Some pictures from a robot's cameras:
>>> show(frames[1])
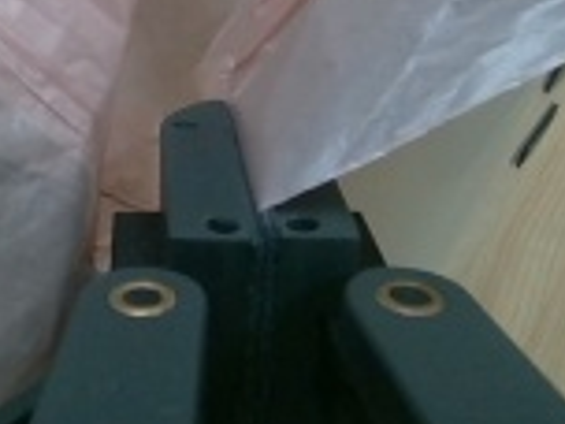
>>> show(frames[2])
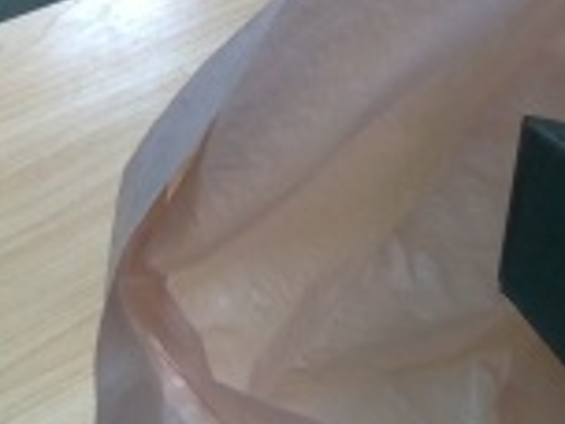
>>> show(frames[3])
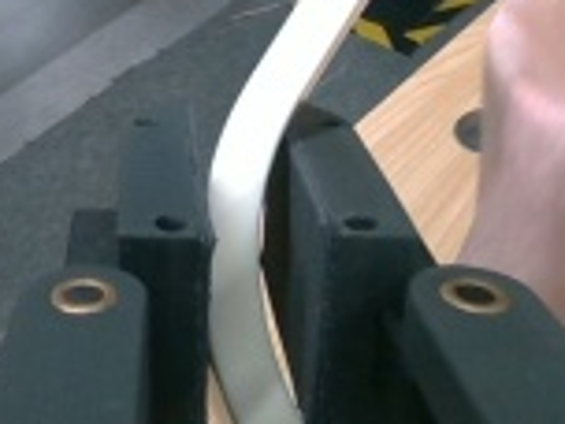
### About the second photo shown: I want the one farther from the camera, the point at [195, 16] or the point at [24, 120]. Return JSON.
{"estimate": "point at [195, 16]"}

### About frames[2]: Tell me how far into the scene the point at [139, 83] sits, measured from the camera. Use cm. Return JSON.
{"estimate_cm": 40.5}

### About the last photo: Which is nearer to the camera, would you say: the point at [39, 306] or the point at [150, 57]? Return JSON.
{"estimate": "point at [39, 306]"}

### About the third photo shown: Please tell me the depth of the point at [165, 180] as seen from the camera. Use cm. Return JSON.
{"estimate_cm": 8.7}

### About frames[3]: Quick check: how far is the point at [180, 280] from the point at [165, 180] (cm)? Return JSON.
{"estimate_cm": 1.3}

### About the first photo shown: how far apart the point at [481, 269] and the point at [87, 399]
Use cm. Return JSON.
{"estimate_cm": 41.2}

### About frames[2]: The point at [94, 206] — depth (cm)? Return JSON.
{"estimate_cm": 35.0}

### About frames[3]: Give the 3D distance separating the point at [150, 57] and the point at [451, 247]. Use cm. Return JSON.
{"estimate_cm": 129.9}

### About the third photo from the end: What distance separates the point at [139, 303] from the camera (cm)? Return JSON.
{"estimate_cm": 7.4}

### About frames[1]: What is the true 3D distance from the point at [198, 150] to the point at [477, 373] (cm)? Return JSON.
{"estimate_cm": 4.5}

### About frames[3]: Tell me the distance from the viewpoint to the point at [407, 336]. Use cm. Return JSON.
{"estimate_cm": 7.4}

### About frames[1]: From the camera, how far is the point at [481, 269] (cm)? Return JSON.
{"estimate_cm": 45.4}

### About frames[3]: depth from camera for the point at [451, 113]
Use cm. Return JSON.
{"estimate_cm": 65.0}

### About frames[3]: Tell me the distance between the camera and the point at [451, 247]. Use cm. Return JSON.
{"estimate_cm": 56.4}

